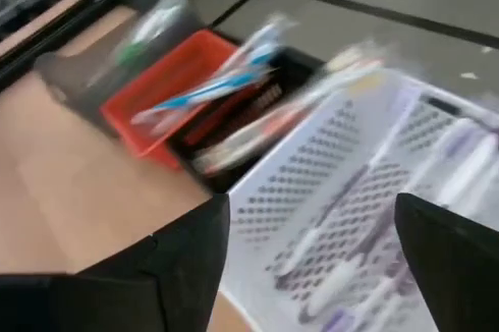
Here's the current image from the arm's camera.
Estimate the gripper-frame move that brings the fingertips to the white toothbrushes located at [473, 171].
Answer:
Right 111 mm, down 30 mm and forward 94 mm.
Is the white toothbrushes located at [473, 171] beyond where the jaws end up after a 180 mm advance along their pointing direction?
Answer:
No.
